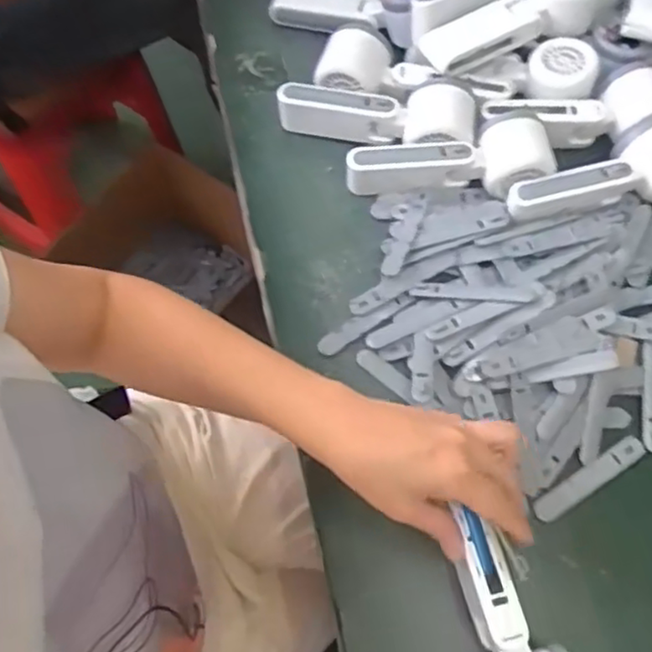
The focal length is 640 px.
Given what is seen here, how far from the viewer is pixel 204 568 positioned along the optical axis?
20.89 inches

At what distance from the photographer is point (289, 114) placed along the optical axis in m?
0.558

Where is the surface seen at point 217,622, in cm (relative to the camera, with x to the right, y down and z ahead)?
(-8.8, 24.1, 52.3)

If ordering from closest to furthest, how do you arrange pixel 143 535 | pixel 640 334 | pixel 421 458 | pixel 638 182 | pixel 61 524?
pixel 61 524 < pixel 143 535 < pixel 421 458 < pixel 640 334 < pixel 638 182

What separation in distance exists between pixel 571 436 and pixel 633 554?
88 millimetres

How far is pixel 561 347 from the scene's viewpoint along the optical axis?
475mm

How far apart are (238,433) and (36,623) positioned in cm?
30.6

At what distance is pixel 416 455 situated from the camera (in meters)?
0.374

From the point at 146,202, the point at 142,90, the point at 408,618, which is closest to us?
the point at 408,618

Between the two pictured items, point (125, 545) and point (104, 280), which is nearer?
point (125, 545)

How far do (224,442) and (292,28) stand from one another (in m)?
0.395

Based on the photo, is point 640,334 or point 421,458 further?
point 640,334

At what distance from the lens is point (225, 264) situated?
4.222ft

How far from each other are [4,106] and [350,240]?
0.608 m

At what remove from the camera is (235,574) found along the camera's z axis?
549 mm

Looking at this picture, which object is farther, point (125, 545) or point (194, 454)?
point (194, 454)

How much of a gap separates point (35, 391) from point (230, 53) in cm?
42.6

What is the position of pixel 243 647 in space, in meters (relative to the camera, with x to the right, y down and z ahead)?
(-0.069, 0.270, 0.540)

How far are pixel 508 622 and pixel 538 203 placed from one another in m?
0.315

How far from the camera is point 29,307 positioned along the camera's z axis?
1.238 feet

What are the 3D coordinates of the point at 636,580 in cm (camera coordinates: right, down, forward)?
(21.0, 17.2, 43.5)

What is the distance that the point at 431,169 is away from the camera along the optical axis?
0.530m

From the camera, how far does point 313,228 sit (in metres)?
0.541
